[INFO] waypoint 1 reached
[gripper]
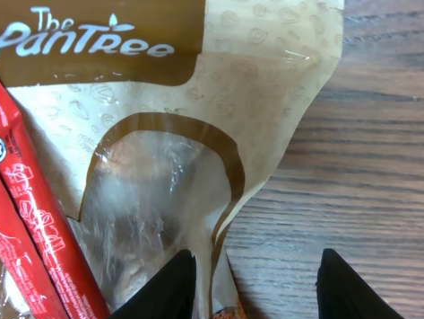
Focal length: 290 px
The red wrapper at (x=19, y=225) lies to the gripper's left.
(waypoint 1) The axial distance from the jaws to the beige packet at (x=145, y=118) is 0.5 inches.
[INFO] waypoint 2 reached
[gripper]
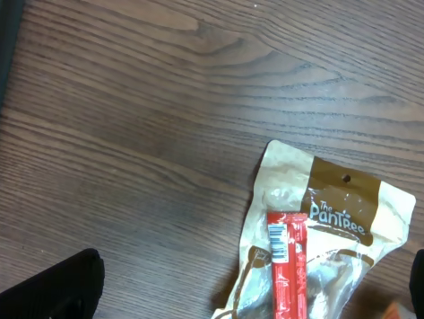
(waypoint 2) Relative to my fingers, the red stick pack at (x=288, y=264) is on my right.
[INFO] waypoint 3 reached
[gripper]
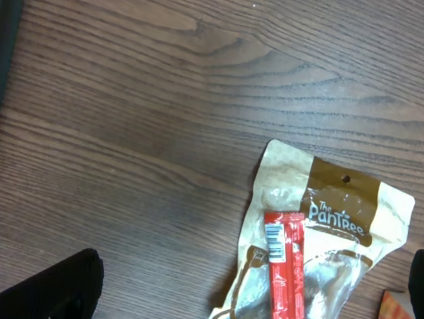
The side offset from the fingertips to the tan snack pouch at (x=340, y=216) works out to 3.1 inches to the right.
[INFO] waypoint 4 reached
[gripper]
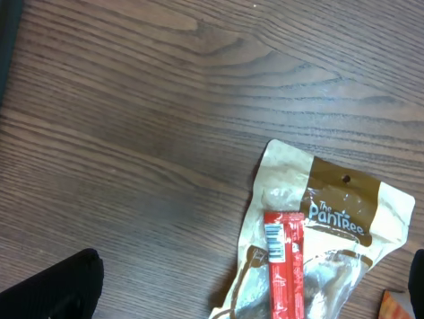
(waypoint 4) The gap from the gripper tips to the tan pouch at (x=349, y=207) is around 7.2 inches.
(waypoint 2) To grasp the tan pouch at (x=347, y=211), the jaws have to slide right.
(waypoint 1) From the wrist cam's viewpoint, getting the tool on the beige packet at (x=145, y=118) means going up.
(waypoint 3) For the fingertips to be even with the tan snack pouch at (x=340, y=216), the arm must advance 5.4 inches.
